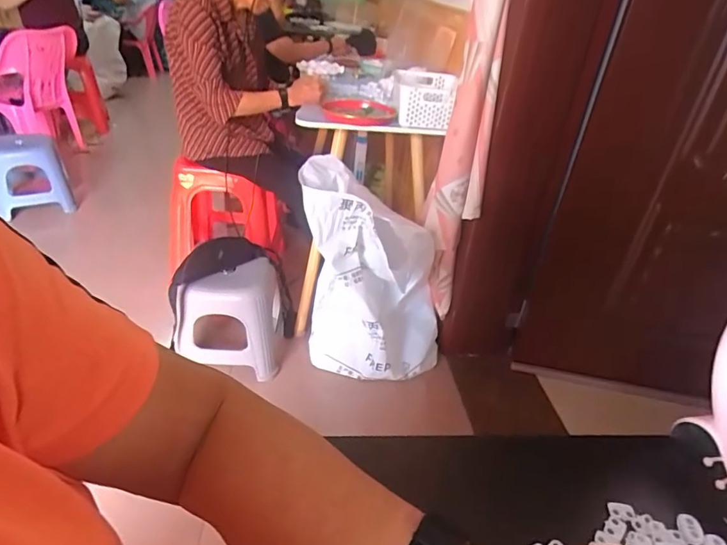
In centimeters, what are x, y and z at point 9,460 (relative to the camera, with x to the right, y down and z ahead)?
(-15.5, 8.2, 20.7)

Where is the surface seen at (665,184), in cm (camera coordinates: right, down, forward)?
(76.2, -22.1, 119.1)

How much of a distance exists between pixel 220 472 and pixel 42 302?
0.15m

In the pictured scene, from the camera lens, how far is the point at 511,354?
5.306 ft

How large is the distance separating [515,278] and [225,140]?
3.415 ft

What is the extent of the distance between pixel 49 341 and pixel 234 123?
135.1 cm

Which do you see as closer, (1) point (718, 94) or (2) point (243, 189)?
(1) point (718, 94)

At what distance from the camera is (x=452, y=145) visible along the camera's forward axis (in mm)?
1255

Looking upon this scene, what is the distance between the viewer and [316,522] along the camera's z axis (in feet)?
0.89

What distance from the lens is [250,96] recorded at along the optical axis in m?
1.38

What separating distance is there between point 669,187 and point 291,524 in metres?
1.29

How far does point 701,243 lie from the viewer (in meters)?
1.26

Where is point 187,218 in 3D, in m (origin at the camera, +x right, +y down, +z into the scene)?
(-0.609, -0.186, 1.634)

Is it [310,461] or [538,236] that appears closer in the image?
[310,461]

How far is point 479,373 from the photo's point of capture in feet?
5.40

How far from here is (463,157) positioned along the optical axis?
1.26 meters

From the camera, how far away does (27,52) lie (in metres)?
2.20

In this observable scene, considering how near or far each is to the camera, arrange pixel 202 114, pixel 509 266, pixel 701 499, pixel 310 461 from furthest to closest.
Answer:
1. pixel 509 266
2. pixel 202 114
3. pixel 701 499
4. pixel 310 461

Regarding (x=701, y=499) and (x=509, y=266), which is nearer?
(x=701, y=499)

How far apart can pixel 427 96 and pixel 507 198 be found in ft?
1.43

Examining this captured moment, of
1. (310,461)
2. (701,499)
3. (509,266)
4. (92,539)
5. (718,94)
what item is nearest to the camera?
(92,539)

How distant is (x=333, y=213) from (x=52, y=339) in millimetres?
1026

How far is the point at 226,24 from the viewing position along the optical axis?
1.36 metres
